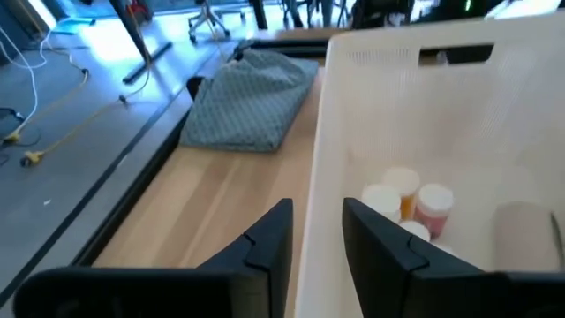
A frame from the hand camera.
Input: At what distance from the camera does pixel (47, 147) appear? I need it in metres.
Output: Approximately 2.219 m
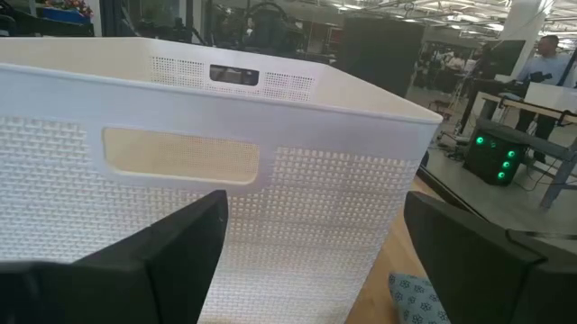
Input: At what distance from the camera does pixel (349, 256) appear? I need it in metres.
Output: Approximately 0.181 m
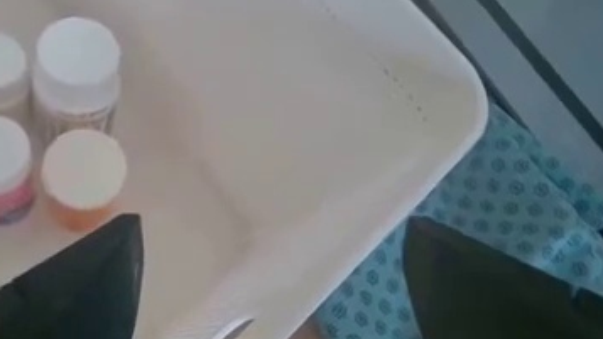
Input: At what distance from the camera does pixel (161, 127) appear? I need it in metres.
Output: Approximately 0.387 m
